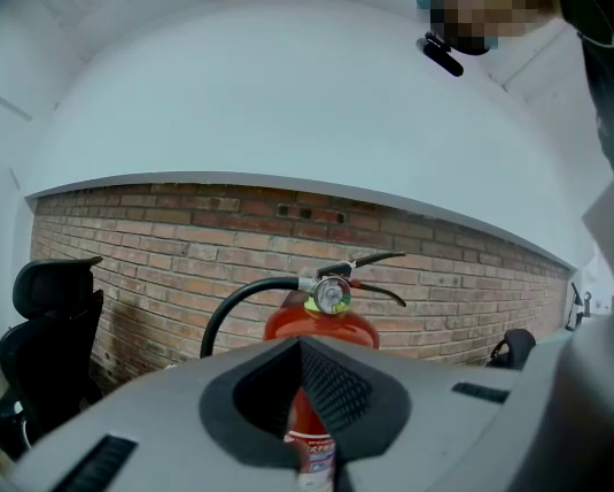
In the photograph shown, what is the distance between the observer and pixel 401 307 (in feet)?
1.892

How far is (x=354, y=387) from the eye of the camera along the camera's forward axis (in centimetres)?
6.1

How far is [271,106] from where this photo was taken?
17.37 inches

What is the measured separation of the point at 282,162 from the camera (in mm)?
437

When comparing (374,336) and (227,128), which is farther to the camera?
(227,128)

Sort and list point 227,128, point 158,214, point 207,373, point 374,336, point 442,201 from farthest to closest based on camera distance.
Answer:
point 158,214, point 442,201, point 227,128, point 374,336, point 207,373

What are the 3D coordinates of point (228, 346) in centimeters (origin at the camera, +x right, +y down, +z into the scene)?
(-26.8, 35.0, 51.7)

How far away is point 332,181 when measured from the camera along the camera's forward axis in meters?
0.445

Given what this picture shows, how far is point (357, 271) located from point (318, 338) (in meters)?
0.502

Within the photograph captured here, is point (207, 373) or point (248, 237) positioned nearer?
point (207, 373)

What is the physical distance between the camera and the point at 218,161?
42.4 centimetres

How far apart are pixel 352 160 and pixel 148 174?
2.107 feet

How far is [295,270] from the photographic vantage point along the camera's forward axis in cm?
56.2

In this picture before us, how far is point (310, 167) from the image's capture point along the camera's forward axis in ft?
1.448

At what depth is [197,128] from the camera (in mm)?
423

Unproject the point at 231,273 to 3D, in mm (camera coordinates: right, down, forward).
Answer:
(-253, 90, 545)

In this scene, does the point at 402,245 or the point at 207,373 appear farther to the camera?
the point at 402,245

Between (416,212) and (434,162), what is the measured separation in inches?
6.98

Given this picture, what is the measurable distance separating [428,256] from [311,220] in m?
0.476

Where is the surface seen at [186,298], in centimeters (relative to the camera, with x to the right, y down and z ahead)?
(-42.6, 18.5, 52.2)

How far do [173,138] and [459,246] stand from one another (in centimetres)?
115.0

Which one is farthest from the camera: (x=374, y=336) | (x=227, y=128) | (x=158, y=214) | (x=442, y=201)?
(x=158, y=214)

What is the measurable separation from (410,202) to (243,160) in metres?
0.501
